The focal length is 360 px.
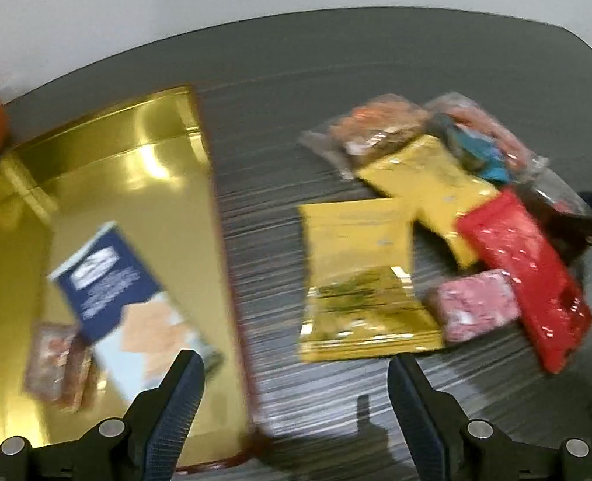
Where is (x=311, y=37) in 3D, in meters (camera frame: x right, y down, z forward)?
(0.017, -0.227, 0.355)

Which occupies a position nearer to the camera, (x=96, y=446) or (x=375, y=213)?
(x=96, y=446)

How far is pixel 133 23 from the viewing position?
0.349 meters

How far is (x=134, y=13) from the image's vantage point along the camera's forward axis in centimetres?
33.7

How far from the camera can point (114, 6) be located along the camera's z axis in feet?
1.048

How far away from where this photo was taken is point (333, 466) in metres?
0.150

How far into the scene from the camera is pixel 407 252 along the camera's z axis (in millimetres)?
182

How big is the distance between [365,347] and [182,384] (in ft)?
0.355

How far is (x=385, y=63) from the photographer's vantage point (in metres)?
0.324

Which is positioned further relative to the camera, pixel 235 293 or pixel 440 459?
pixel 235 293

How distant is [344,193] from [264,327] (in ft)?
0.338

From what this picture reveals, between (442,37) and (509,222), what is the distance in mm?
300

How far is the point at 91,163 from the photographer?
0.258 meters

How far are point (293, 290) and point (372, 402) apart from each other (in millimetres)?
75

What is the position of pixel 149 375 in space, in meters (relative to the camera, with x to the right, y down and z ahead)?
(-0.072, 0.065, 0.156)

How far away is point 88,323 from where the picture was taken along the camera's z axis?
17.1 cm

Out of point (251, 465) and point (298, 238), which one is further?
point (298, 238)
